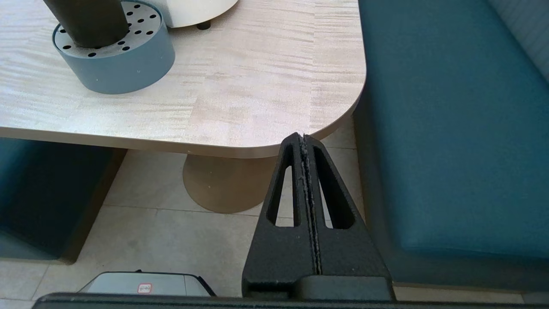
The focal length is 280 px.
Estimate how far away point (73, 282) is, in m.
0.878
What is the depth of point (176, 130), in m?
0.285
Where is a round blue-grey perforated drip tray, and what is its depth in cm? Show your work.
Position in the image: (117, 68)
Edges: (70, 67), (167, 32)
Size in the image = sqrt((167 - 70)^2 + (67 - 32)^2) = 103 px
True size ≈ 11.0 cm
Depth = focal length * true size / size in the image = 280 * 11.0 / 103 = 29.9 cm
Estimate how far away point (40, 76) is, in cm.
33.8
